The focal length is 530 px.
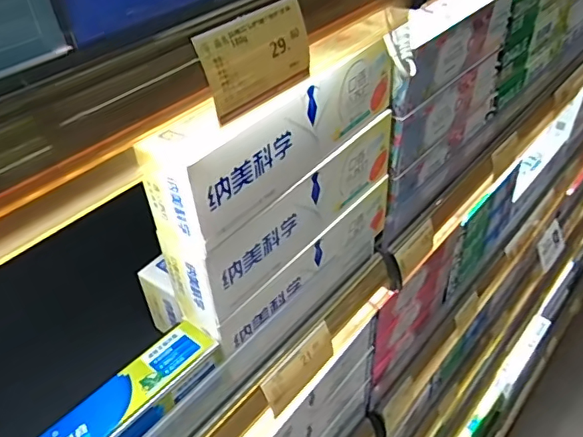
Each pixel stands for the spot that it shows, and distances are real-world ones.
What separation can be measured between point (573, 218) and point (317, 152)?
1.325 meters

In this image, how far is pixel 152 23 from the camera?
0.668ft

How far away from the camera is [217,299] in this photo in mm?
315

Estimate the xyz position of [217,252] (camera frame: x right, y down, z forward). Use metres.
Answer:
(-0.042, 0.019, 0.297)

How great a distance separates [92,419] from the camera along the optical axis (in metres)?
0.298

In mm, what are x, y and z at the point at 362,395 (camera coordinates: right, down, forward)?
(81, 202, 605)

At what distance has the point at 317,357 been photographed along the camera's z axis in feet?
1.345

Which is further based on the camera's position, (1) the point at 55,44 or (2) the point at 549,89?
(2) the point at 549,89

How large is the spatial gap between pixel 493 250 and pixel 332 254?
0.497m

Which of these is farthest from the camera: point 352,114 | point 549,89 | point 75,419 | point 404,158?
point 549,89

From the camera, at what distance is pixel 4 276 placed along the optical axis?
489mm

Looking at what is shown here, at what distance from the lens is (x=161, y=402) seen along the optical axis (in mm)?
315

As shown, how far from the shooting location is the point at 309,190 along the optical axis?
35.4cm

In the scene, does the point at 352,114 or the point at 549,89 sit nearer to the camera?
the point at 352,114

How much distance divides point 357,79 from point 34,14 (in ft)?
0.732

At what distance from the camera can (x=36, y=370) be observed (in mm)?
499

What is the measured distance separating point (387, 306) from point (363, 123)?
24.3 cm

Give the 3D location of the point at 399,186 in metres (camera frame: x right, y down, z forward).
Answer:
(0.094, -0.028, 0.463)

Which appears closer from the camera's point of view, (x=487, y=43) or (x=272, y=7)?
(x=272, y=7)

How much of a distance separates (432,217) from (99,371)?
366 millimetres

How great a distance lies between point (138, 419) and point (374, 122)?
0.257 meters

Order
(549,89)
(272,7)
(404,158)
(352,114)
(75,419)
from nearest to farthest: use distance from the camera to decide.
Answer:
(272,7), (75,419), (352,114), (404,158), (549,89)

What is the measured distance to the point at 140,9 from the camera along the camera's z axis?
0.653 ft
